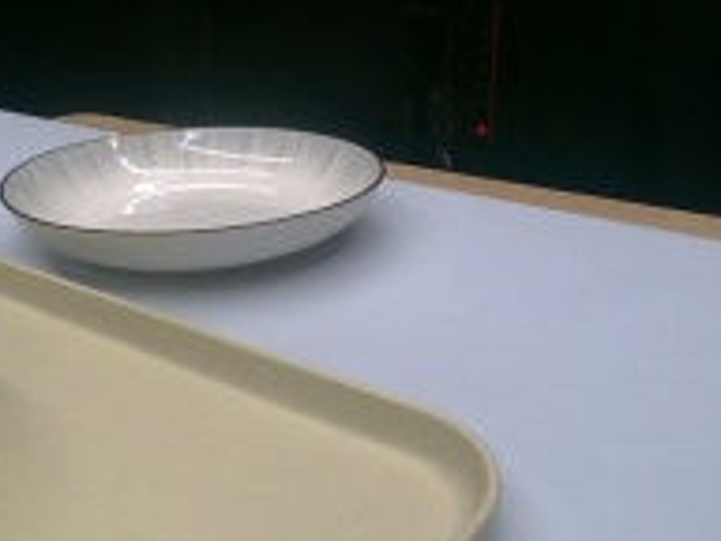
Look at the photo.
What's the range from the camera to the spot at pixel 482,362?
Its depth is about 11.0 in.
What's the camera's distance to the spot at pixel 628,246?
Its depth is about 15.1 in.
From this vantage point, how far off is the spot at pixel 178,358?
Roughly 10.5 in from the viewpoint.
How far away from the viewer does the spot at pixel 700,242 sit?
15.3 in.
Report the depth value at the spot at pixel 707,370.
Roughly 11.0 in from the viewpoint.
Guess how far the spot at pixel 291,479 is from the lens.
The spot at pixel 291,479 sits about 8.5 in away.
Can you tell how far the spot at pixel 31,287 is from the camera?
12.0 in from the camera.
Give an estimate of the distance between the spot at pixel 628,246 and the spot at pixel 482,362.
Roughly 5.5 in.
